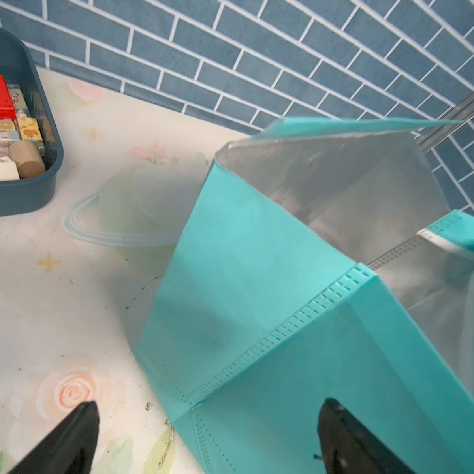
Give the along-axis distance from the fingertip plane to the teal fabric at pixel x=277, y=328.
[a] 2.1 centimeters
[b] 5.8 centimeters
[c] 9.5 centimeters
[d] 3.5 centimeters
[d] 3.5 centimeters
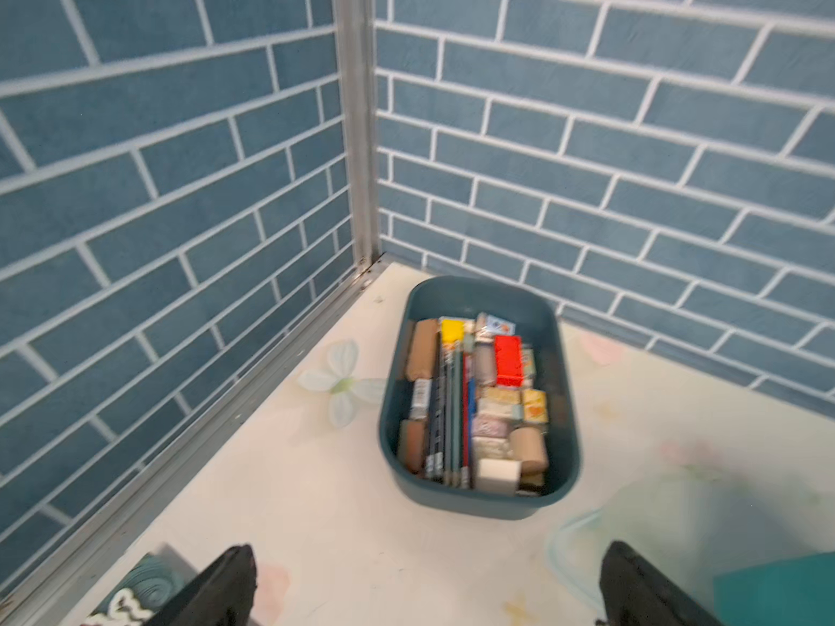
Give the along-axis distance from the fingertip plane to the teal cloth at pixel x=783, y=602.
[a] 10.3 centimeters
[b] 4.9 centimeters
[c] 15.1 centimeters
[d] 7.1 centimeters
[d] 7.1 centimeters
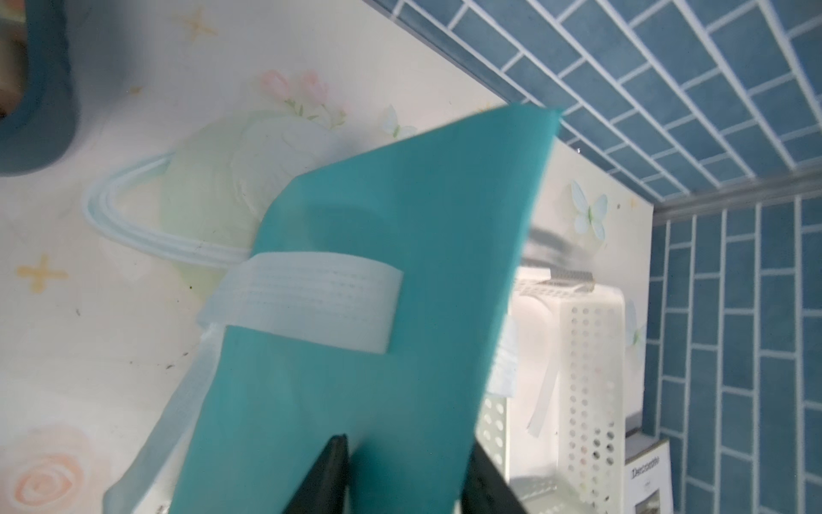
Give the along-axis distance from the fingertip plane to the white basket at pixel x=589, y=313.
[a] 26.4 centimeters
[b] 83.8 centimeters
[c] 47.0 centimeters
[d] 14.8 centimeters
[a] 26.4 centimeters
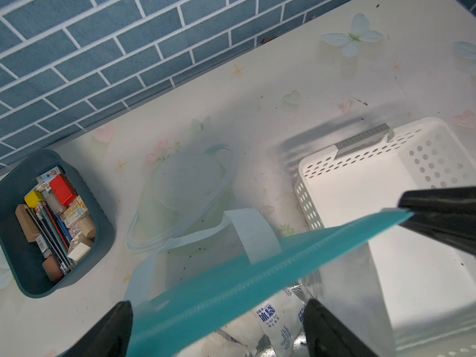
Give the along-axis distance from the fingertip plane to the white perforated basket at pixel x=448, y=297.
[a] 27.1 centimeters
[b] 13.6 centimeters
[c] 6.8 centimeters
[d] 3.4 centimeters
[b] 13.6 centimeters
